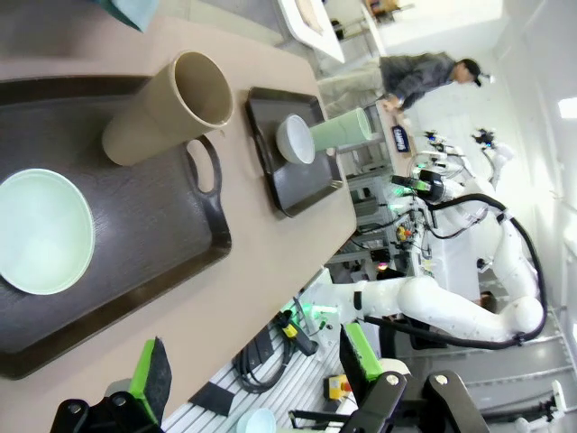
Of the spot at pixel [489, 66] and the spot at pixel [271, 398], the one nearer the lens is the spot at pixel [271, 398].
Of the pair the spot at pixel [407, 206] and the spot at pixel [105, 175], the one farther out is the spot at pixel [407, 206].
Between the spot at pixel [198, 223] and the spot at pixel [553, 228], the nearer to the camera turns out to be the spot at pixel [198, 223].
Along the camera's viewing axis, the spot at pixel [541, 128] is two hundred eighty-nine centimetres out.
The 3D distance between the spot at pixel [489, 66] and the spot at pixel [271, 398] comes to four hundred ninety-eight centimetres.
